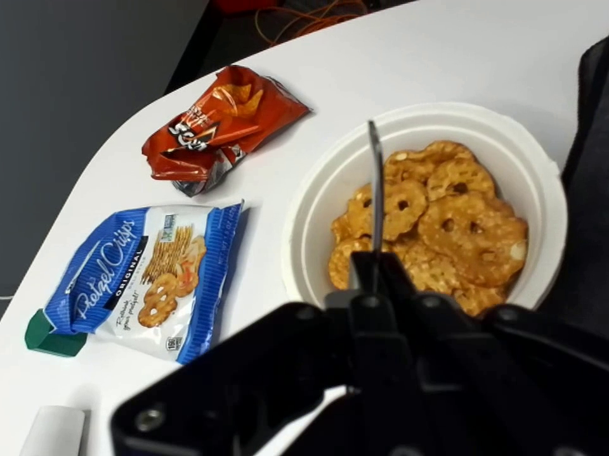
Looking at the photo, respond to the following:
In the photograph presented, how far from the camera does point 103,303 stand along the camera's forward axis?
1.307 ft

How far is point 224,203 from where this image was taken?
42.1 centimetres

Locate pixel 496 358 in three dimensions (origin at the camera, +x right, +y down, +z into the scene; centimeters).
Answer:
(4.0, 2.7, 9.8)

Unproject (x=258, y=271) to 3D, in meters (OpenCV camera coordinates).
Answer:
(-0.037, 0.035, 0.370)

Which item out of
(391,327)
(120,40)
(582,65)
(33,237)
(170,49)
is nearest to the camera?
(391,327)

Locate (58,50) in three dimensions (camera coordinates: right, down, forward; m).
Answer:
(-0.838, -0.602, 1.552)

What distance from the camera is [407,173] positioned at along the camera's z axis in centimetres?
30.0

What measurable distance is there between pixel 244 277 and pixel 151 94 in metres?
1.705

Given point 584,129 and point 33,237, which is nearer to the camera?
point 584,129

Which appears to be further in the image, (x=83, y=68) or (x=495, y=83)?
(x=83, y=68)

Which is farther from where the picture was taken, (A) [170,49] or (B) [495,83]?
(A) [170,49]

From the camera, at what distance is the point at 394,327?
0.115m

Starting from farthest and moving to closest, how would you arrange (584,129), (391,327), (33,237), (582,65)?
1. (33,237)
2. (582,65)
3. (584,129)
4. (391,327)

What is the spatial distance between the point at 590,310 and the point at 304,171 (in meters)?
0.226

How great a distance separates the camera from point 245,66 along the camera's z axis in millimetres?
489

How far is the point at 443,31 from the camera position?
1.226 feet

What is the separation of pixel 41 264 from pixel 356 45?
431 mm

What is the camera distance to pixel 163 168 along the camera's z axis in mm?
404

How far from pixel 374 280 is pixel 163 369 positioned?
0.287 metres

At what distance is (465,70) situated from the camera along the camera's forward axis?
347 millimetres

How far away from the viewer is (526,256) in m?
0.241

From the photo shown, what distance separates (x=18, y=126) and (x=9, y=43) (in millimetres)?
255

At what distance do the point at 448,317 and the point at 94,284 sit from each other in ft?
1.206
